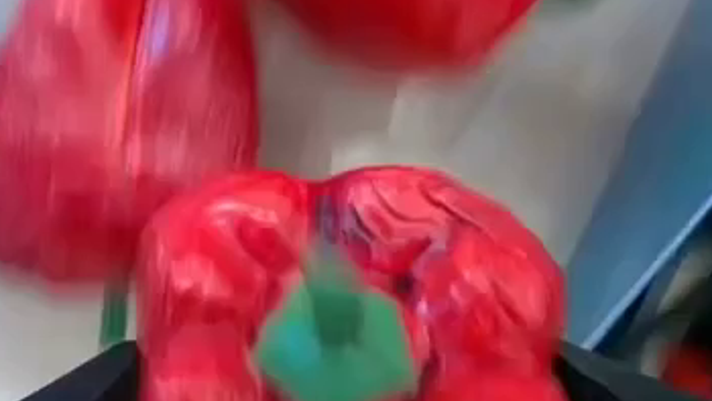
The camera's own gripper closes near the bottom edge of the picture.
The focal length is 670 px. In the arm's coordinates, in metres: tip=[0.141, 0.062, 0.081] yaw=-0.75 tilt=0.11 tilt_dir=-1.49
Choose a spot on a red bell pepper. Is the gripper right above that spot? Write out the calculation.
Red bell pepper: pixel (359, 391)
Going straight down, the gripper lands at: (357, 381)
Error right in the image ≈ -0.004 m
Error up in the image ≈ 0.013 m
Image right, in the arm's axes = (cos(yaw), sin(yaw)) = (cos(-0.75), sin(-0.75)) = (0.732, -0.682)
Image up, in the arm's axes = (-sin(yaw), cos(yaw)) = (0.682, 0.732)
Move = error right * image right + error up * image up = -0.004 * (0.732, -0.682) + 0.013 * (0.682, 0.732) = (0.006, 0.012) m
Target = tip + move = (0.141, 0.062) + (0.006, 0.012) = (0.147, 0.074) m
Length of the move = sqrt(0.006^2 + 0.012^2) = 0.013 m
Lined up (within 0.02 m)? 0.013 < 0.02, so yes
